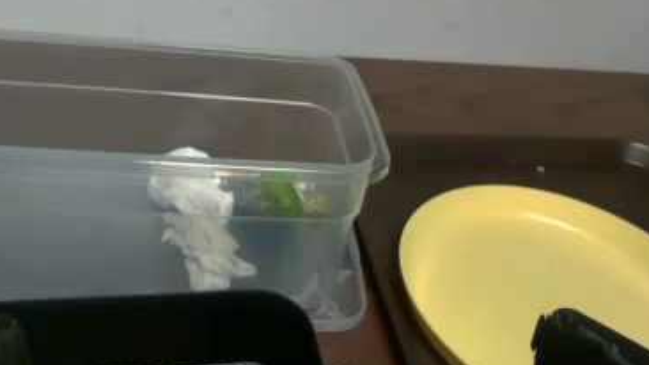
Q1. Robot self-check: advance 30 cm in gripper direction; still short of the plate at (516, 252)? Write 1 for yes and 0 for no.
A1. 0

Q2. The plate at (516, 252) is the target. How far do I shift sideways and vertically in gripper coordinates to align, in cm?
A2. 15.1 cm to the right; 15.4 cm down

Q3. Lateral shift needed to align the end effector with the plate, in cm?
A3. 15.1 cm to the right

